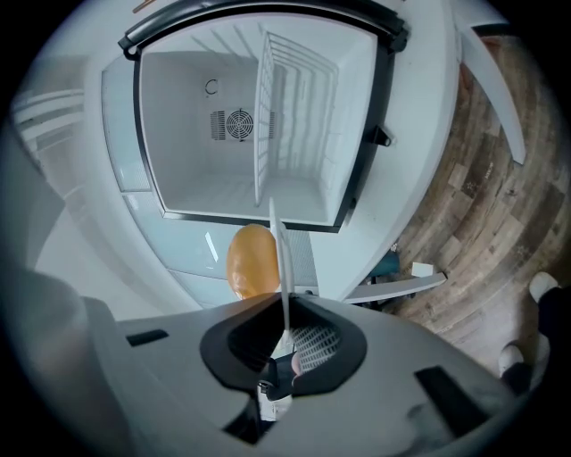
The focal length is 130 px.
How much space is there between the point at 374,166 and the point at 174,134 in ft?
1.475

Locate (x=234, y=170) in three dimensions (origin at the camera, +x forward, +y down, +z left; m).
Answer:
(0.410, -0.182, 0.173)

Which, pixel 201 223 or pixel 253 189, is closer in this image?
pixel 253 189

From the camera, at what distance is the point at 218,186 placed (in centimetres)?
35.0

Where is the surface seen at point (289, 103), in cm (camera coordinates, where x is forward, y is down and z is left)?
(29.1, -33.3, -0.9)

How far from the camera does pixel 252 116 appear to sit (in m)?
0.308

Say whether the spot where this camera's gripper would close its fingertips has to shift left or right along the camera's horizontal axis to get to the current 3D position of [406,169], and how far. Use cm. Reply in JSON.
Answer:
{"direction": "right", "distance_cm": 17.2}

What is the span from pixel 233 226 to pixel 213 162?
0.593m

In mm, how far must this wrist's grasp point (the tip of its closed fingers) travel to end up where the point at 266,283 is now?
25

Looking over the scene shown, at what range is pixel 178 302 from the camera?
2.222 m

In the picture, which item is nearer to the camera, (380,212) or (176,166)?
(380,212)

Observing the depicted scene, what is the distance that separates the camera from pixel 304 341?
80mm

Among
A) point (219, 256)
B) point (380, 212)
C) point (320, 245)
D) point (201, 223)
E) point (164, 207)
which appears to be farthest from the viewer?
point (219, 256)

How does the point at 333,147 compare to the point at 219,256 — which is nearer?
the point at 333,147

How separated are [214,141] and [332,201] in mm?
392

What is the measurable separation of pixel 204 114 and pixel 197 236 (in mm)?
949

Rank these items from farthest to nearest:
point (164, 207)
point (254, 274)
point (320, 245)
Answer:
1. point (320, 245)
2. point (164, 207)
3. point (254, 274)

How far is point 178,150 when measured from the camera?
262 millimetres

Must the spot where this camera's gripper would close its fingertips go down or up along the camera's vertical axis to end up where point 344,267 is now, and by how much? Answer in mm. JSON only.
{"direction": "down", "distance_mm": 48}

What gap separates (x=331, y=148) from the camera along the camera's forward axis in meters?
0.283

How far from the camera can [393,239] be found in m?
0.182

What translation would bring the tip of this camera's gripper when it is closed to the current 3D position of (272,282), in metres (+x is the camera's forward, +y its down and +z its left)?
(0.024, 0.005, 0.007)

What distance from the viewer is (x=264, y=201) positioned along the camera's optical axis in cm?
31.3

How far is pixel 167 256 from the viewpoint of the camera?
120.2 centimetres

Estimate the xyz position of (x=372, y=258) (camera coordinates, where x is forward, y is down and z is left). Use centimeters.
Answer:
(21.1, 5.8, -15.3)

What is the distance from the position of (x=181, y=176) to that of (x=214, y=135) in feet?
0.535

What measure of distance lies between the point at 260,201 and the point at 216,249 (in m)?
0.992
